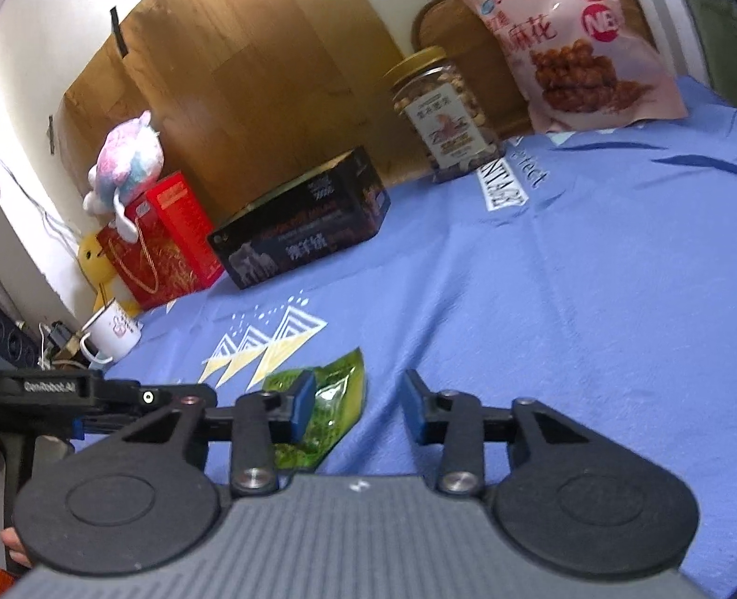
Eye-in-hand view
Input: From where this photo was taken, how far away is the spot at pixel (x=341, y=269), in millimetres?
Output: ~322 mm
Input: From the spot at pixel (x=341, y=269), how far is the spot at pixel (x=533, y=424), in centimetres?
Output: ~26.3 cm
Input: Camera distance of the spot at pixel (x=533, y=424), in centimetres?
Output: ~7.4 cm
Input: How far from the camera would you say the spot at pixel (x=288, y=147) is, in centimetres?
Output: ~50.0 cm
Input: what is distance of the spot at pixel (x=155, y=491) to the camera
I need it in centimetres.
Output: ~4.5 cm
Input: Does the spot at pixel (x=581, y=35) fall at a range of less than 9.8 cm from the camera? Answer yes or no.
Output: no
